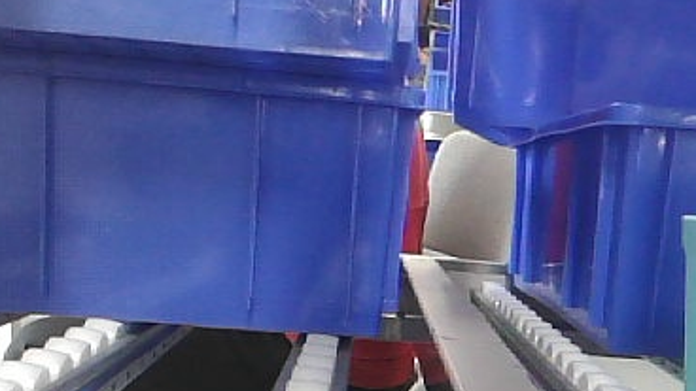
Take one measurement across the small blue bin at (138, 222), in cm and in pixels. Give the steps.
Physical size: about 17.1 cm
Endpoints: (131, 320), (150, 60)
Size in the image = sqrt((150 - 131)^2 + (320 - 60)^2) = 261 px
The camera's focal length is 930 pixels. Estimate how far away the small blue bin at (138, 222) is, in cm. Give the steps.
Depth = focal length * physical size / size in the image = 930 * 17.1 / 261 = 60.9 cm
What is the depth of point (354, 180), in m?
0.62
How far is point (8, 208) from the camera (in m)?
0.61
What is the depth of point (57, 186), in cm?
60.7
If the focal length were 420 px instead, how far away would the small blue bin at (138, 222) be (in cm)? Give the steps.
Depth = focal length * physical size / size in the image = 420 * 17.1 / 261 = 27.5 cm
